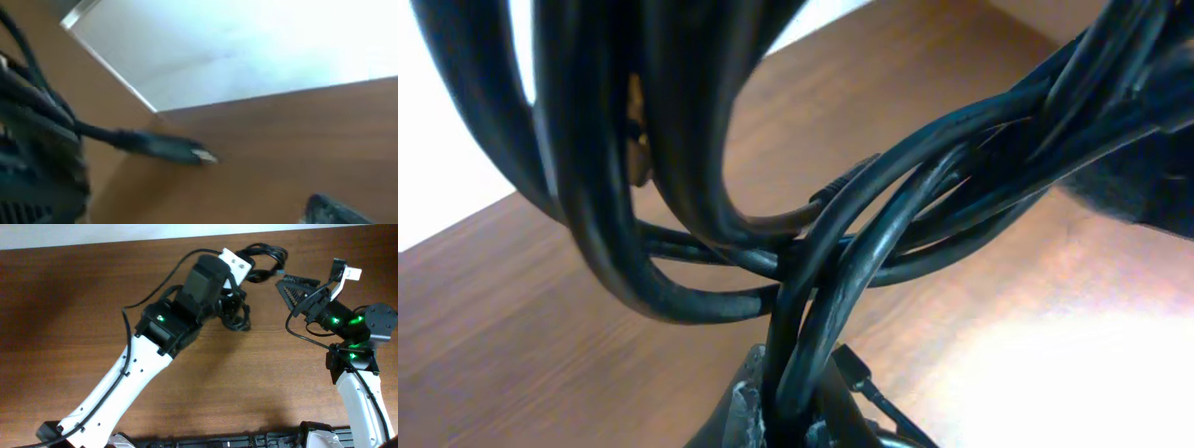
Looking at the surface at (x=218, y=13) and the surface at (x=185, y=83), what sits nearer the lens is the surface at (x=218, y=13).
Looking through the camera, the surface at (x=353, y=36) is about 604 millimetres away.
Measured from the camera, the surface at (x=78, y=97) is 1077 millimetres away.
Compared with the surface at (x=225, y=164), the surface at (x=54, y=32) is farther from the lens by 280 millimetres.
